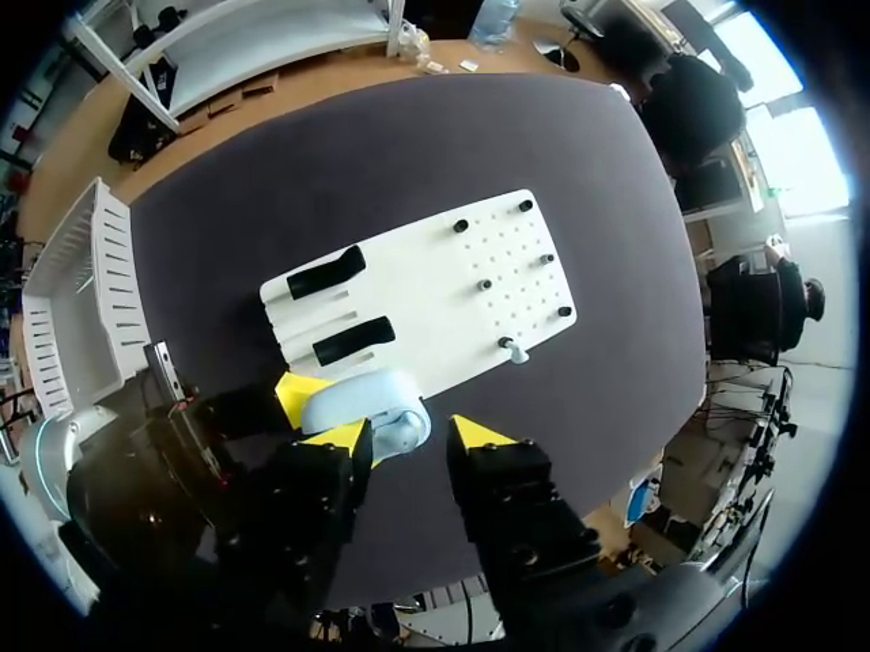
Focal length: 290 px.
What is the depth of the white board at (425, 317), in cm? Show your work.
Actual span ≈ 15.8 cm
Endpoints: (391, 231), (453, 386)
Span in pixels = √((453 − 391)² + (386 − 231)²) = 167 px
Depth = focal length × actual span / span in pixels = 290 × 15.8 / 167 = 27.4 cm
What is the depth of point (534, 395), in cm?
29.3
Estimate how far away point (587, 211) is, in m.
0.301
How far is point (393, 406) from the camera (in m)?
0.104
